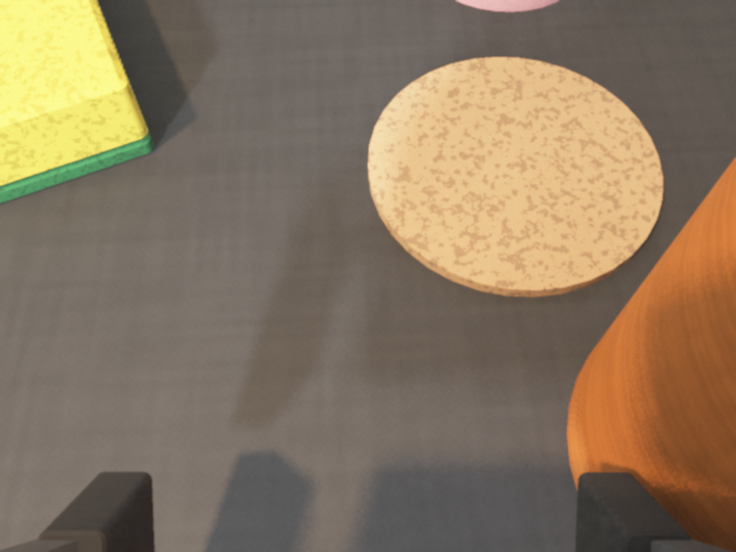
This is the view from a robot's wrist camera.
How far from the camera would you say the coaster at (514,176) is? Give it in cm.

20.4 cm

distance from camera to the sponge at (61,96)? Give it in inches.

7.2 in

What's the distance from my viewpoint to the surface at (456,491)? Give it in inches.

6.4 in

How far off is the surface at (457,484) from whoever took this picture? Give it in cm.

16.3 cm

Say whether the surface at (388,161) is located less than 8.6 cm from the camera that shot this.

no

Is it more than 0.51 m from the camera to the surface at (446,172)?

no

